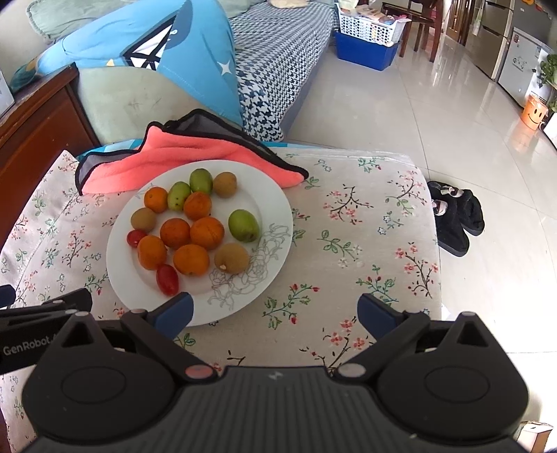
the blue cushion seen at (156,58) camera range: 26.9 centimeters.
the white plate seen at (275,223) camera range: 25.5 centimeters.
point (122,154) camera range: 33.7 centimeters.
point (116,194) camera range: 31.5 centimeters.
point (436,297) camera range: 21.7 centimeters.
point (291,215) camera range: 25.5 centimeters.
